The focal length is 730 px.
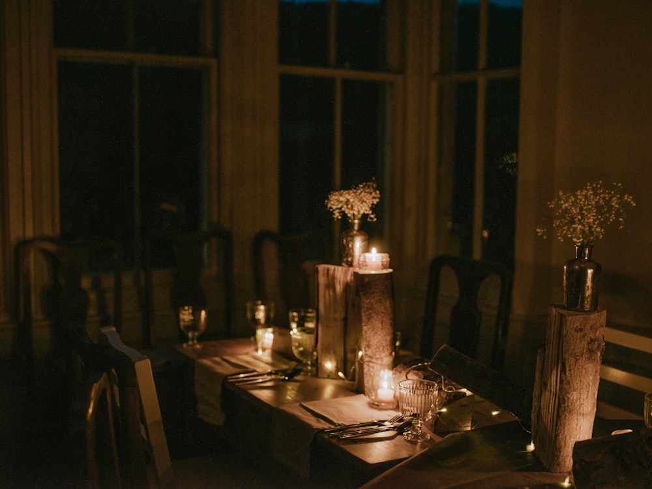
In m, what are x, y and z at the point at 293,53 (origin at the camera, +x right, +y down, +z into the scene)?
(-0.18, -1.07, 4.09)

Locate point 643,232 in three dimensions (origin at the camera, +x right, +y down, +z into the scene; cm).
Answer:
(132, -5, 303)

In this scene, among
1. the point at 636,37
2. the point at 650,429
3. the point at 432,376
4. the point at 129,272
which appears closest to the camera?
the point at 650,429

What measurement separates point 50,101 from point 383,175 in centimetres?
194

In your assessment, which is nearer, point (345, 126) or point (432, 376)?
point (432, 376)

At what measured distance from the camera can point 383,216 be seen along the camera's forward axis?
445 cm

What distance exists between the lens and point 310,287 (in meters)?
4.14

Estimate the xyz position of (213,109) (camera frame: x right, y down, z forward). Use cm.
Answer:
(-60, -72, 387)

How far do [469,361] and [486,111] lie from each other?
7.44 ft

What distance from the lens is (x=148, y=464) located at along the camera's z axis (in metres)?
2.50

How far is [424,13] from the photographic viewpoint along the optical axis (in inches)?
167

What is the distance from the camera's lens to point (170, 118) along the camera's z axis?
384 centimetres

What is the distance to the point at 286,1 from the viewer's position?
159 inches

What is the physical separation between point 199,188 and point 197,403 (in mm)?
1683

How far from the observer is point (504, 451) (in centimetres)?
177

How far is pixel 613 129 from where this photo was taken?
315cm

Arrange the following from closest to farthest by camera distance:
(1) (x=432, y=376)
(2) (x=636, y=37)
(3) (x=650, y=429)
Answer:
(3) (x=650, y=429), (1) (x=432, y=376), (2) (x=636, y=37)

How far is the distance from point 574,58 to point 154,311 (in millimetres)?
2371

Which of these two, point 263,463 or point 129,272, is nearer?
point 263,463

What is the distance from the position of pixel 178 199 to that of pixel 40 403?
1.24 metres

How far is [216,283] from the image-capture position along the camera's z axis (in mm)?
3930

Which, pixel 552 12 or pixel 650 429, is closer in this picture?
pixel 650 429

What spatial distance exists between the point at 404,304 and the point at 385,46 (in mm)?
1550
